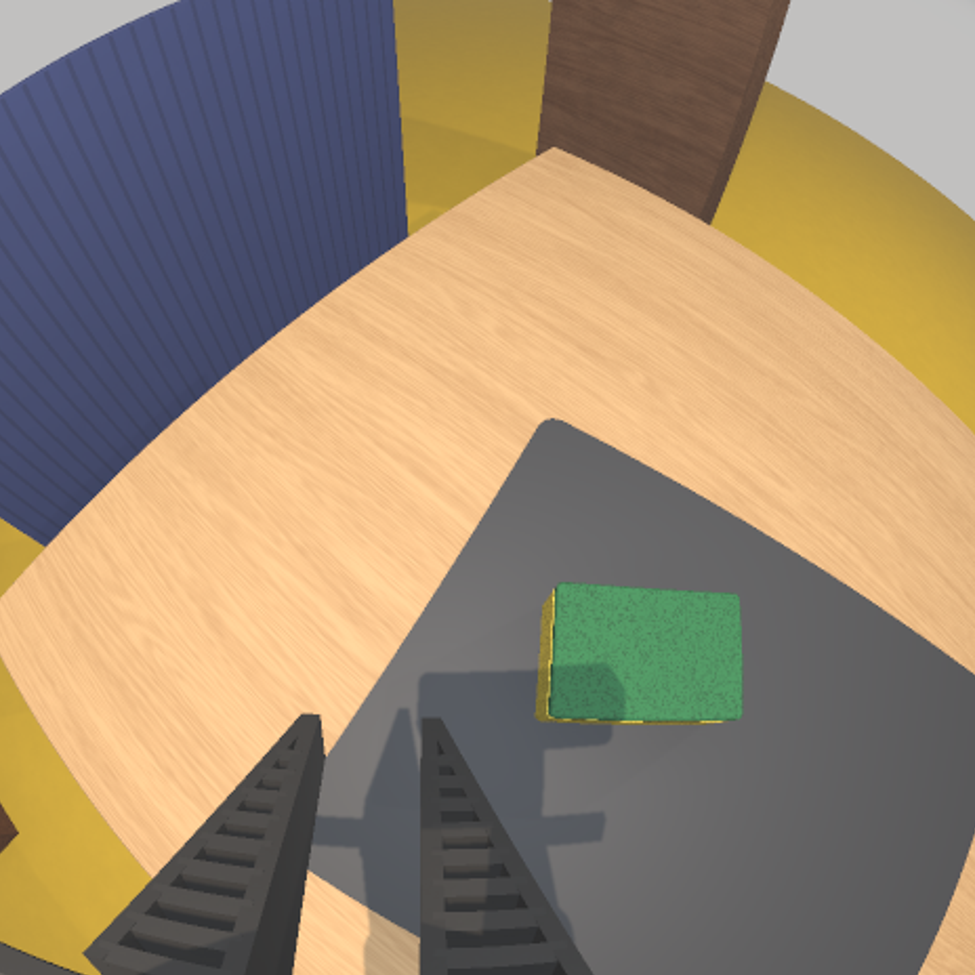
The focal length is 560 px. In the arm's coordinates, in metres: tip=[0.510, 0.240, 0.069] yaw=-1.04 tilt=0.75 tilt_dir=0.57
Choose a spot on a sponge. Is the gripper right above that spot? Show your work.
Sponge: pixel (639, 656)
Where the gripper would land if lowered vertically: (406, 740)
Gap right in the image: about 0.101 m
Gap up in the image: about 0.032 m
Image right, in the arm's axes = (cos(yaw), sin(yaw)) = (cos(-1.04), sin(-1.04)) = (0.506, -0.862)
Image up, in the arm's axes = (-sin(yaw), cos(yaw)) = (0.862, 0.506)
Move = gap right * image right + gap up * image up = 0.101 * (0.506, -0.862) + 0.032 * (0.862, 0.506) = (0.079, -0.071) m
Target = tip + move = (0.510, 0.240) + (0.079, -0.071) = (0.589, 0.169) m
Length of the move = sqrt(0.079^2 + (-0.071)^2) = 0.106 m
Lined up (within 0.02 m)? 0.106 >= 0.02, so no
